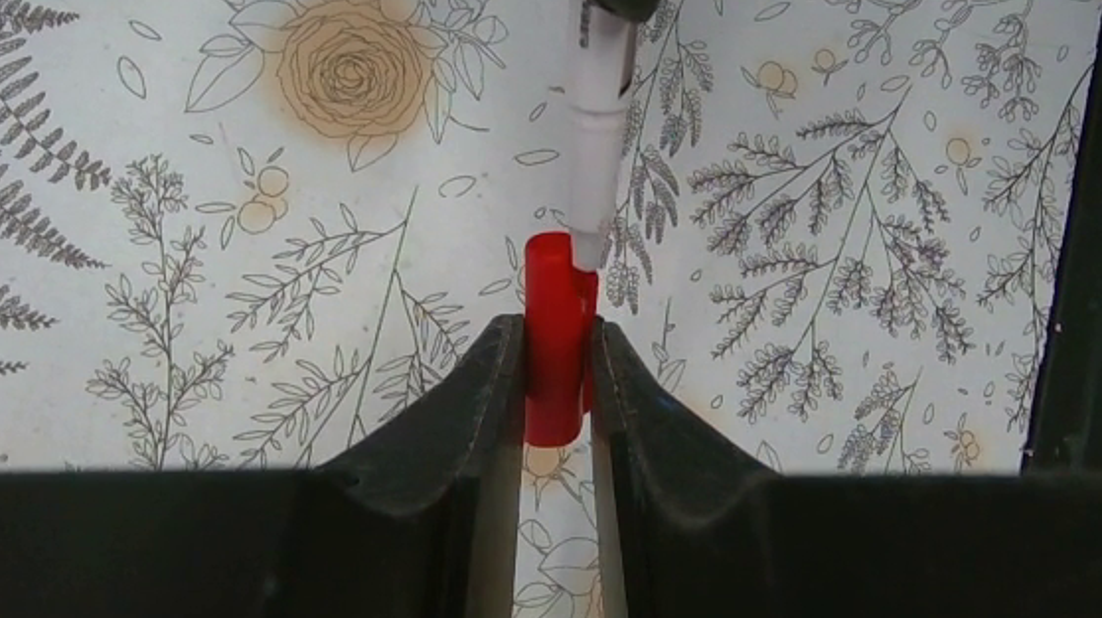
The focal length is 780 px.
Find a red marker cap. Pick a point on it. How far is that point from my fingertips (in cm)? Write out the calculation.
Where the fingertips would meet: at (557, 335), depth ≈ 14.9 cm
Red marker cap: at (561, 293), depth ≈ 13.4 cm
Ahead = object depth − fingertip depth = 13.4 − 14.9 = -1.5 cm
Right of the fingertips ≈ 0.1 cm
Down from the fingertips ≈ -0.9 cm
Total distance = √(ahead² + right² + down²) = √((-1.5)² + 0.1² + (-0.9)²) = 1.8 cm
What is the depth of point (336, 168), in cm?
21.3
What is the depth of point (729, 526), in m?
0.041
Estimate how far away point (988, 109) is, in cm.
26.0
